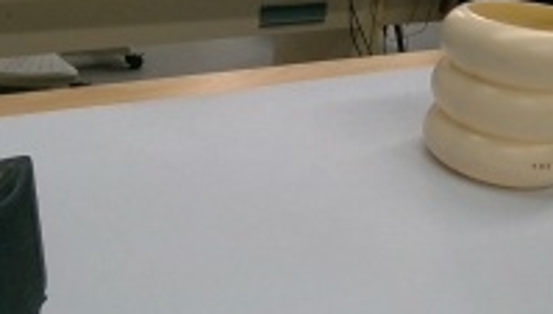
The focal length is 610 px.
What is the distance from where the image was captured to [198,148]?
0.400m

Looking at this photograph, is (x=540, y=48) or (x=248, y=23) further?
(x=248, y=23)

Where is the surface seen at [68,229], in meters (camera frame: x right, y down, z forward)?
(-0.108, 0.037, 0.309)

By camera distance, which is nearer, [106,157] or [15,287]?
[15,287]

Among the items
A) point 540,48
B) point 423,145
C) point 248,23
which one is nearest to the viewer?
point 540,48

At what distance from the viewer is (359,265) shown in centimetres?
30.0

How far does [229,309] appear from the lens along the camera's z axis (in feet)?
0.868

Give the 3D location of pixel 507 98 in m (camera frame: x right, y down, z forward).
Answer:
(0.133, -0.034, 0.350)

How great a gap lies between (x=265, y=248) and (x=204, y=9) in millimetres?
1346

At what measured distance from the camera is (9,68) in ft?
6.164

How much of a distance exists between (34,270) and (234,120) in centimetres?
35.9

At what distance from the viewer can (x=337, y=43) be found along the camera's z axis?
5.934 ft

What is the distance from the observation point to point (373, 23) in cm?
181.5

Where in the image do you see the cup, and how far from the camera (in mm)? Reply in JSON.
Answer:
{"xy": [521, 93], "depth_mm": 348}

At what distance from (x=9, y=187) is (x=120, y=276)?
20.7 centimetres

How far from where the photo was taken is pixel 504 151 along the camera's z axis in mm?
364

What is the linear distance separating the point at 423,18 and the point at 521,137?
1.626 meters

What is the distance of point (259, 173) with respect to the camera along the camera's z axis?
37.8 centimetres
